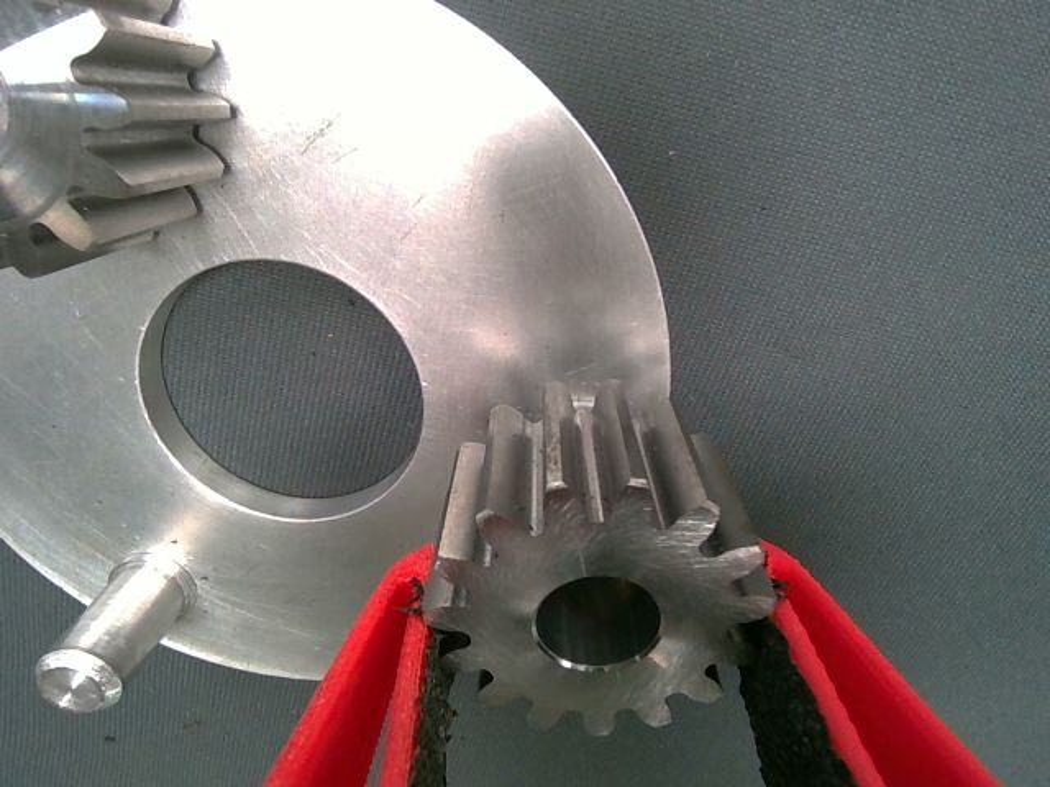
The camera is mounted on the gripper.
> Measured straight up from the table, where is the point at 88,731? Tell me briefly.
It's 0.0 inches up.
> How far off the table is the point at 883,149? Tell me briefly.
It's 0.0 inches up.
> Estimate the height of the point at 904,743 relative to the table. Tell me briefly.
Its height is 2.6 inches.
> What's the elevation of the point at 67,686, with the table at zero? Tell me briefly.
Its height is 1.3 inches.
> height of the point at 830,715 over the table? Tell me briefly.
Its height is 2.5 inches.
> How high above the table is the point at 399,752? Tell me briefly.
It's 2.6 inches up.
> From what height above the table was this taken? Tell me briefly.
The camera is at 4.2 inches.
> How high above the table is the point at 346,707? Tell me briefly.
Its height is 2.4 inches.
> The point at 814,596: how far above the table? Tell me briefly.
Its height is 2.0 inches.
